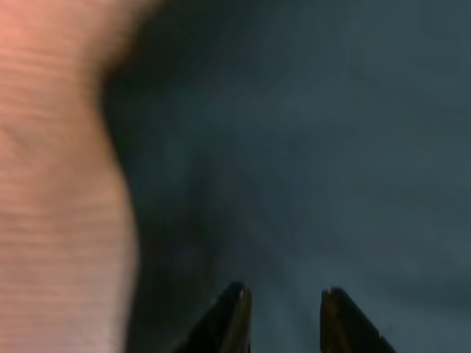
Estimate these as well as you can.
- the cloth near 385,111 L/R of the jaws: right
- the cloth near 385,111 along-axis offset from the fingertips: 0.105 m
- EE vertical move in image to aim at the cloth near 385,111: up
